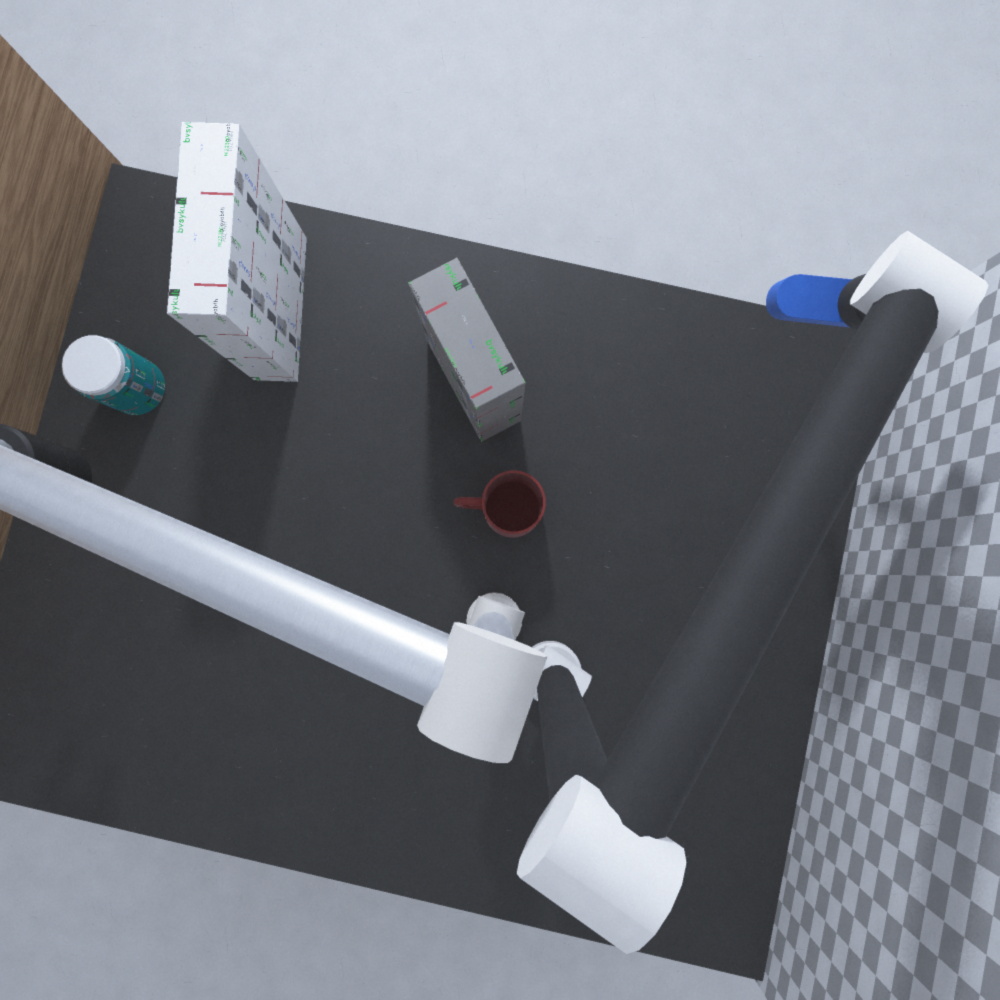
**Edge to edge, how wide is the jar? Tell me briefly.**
7.3 cm

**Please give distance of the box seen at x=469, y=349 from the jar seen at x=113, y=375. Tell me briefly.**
Estimated: 43.6 cm.

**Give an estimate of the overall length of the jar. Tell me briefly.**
About 12.8 cm, I think.

